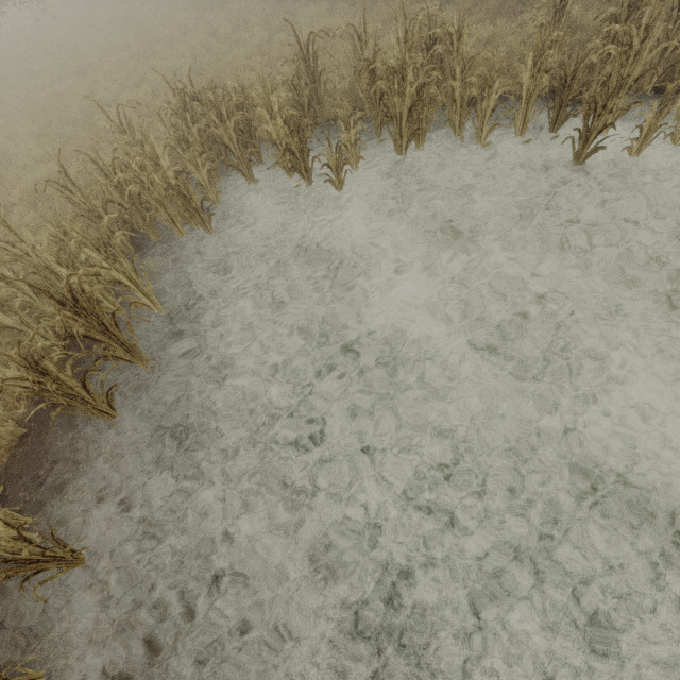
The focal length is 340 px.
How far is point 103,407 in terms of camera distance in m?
4.50

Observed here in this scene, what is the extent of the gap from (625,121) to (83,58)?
21696mm

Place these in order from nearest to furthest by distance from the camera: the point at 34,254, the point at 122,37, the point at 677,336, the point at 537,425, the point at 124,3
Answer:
1. the point at 537,425
2. the point at 677,336
3. the point at 34,254
4. the point at 122,37
5. the point at 124,3

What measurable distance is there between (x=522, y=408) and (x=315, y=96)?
8.07 meters

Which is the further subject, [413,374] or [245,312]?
[245,312]

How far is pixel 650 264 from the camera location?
4793 mm

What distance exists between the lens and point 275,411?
4.52 metres

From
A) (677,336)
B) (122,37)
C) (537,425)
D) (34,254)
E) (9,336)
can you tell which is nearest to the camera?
(537,425)

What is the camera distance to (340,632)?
10.4 ft

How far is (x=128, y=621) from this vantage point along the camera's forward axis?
3463 millimetres

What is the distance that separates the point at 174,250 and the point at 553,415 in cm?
701

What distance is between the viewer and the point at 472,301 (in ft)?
16.4

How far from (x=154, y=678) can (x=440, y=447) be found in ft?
11.7

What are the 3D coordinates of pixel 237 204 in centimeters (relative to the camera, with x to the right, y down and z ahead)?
(-222, -293, 736)

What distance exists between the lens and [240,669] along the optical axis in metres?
3.13

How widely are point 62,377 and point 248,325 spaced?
2398mm

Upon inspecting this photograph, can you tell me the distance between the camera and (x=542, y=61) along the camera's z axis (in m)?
5.45

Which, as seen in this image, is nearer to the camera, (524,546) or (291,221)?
(524,546)

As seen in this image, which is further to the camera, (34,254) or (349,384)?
(34,254)

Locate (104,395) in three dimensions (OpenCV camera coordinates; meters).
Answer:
(-3.10, 0.74, 4.48)

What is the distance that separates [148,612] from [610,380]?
5.72 meters

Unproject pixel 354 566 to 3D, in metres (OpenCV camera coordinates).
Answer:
(0.14, 2.29, 3.43)

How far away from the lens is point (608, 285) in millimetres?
4762
